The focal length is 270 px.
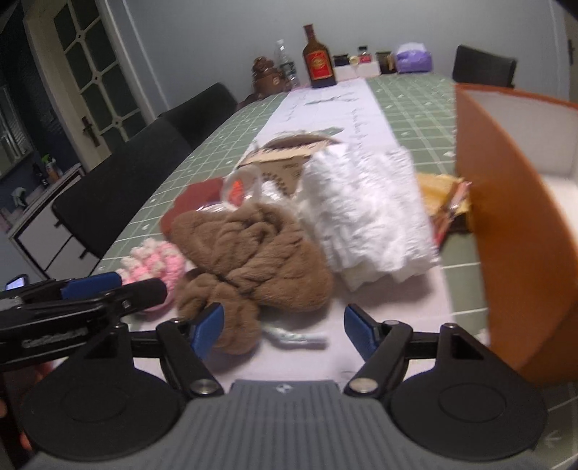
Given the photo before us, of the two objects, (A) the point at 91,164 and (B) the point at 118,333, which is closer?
(B) the point at 118,333

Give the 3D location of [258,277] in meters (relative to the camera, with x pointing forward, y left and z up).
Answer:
(0.188, 0.019, -0.023)

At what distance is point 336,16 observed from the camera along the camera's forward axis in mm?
790

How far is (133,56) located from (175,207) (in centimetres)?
127.1

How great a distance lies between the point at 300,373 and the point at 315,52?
991mm

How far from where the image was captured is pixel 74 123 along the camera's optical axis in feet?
4.409

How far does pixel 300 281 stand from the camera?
0.192 metres

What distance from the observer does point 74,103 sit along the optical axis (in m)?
1.293

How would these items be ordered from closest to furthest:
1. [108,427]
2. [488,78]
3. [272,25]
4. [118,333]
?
1. [108,427]
2. [118,333]
3. [488,78]
4. [272,25]

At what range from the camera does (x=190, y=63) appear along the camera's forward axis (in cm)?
101.7

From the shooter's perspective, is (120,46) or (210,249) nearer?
(210,249)

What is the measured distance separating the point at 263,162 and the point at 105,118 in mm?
1783

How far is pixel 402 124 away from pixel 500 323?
44.1cm

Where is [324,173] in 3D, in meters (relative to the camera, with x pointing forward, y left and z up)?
(0.220, -0.032, 0.059)

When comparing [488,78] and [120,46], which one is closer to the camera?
[488,78]

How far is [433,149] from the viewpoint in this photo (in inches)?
14.31

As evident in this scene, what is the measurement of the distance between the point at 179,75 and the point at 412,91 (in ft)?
3.473

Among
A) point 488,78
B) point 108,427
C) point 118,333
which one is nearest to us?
point 108,427

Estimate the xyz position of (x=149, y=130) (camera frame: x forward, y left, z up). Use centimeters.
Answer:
(61.0, 36.3, 30.3)

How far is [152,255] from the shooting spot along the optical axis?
26.5 cm

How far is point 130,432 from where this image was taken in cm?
3.7

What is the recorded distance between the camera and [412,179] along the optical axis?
22.0 centimetres

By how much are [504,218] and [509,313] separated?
2.54 inches
